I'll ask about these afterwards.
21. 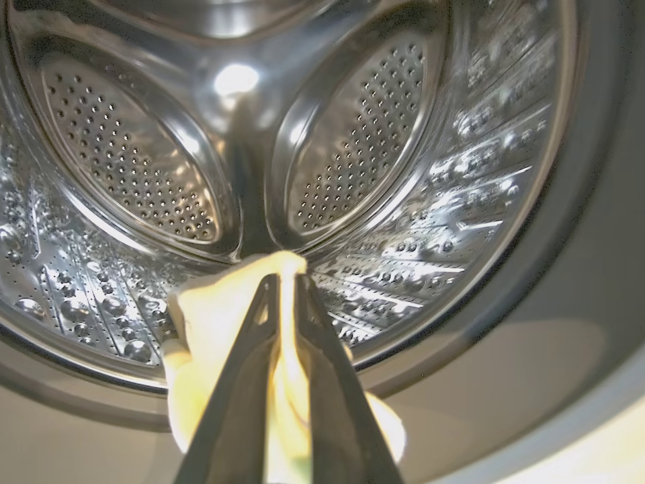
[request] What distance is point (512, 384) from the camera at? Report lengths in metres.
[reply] I'd say 0.134 m.
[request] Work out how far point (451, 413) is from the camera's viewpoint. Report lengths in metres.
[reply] 0.149 m or so.
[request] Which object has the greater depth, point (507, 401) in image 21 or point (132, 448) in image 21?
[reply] Point (132, 448) in image 21, by depth.
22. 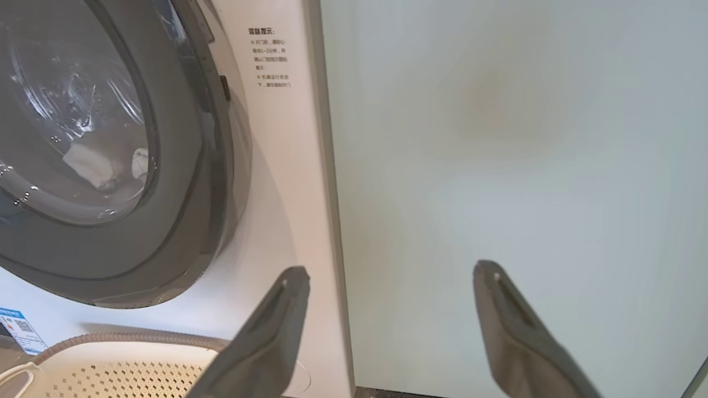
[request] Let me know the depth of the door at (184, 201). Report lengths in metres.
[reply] The depth is 0.412 m.
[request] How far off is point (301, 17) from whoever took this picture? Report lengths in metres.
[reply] 0.343 m or so.
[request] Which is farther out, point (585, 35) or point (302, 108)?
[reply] Point (302, 108) is further away.
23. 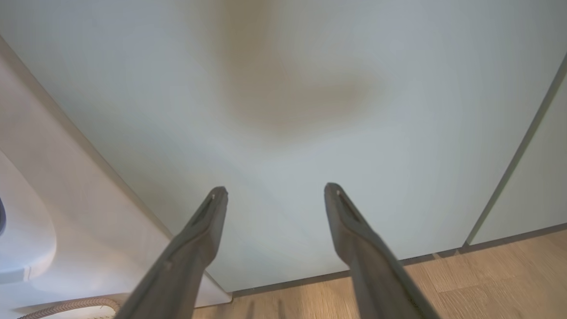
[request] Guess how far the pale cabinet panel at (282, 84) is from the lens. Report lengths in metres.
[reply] Depth: 0.190 m.
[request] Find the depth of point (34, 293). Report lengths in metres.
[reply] Maybe 0.362 m.
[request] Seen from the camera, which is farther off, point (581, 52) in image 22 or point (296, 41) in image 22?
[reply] Point (296, 41) in image 22 is further away.
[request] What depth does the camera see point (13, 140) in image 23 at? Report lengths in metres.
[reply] Looks like 0.190 m.
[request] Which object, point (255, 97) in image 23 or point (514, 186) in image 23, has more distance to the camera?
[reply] Point (514, 186) in image 23 is deeper.
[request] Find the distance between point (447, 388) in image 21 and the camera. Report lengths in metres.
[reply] Roughly 0.156 m.
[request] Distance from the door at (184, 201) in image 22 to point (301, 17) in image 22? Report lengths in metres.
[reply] That's roughly 0.202 m.
